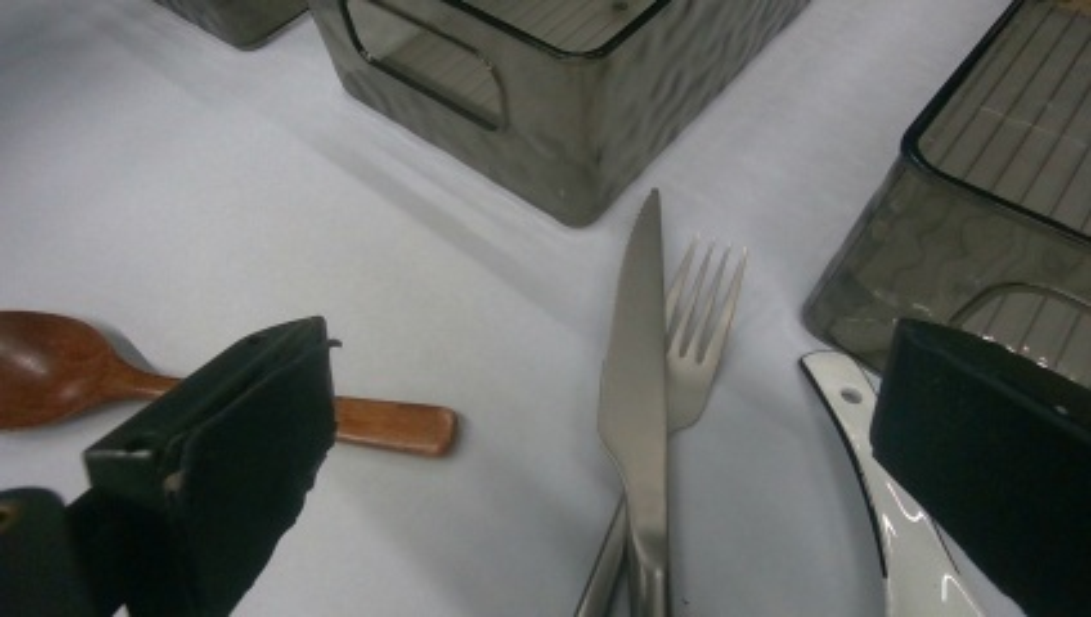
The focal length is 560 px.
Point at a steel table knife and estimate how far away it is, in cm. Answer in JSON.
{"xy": [634, 366], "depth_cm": 17.5}
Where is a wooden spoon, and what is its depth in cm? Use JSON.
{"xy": [65, 374], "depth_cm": 18.5}
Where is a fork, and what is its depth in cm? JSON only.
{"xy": [696, 340], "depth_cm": 18.7}
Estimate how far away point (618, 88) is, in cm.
17.2
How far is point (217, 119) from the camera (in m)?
0.26
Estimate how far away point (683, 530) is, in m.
0.16
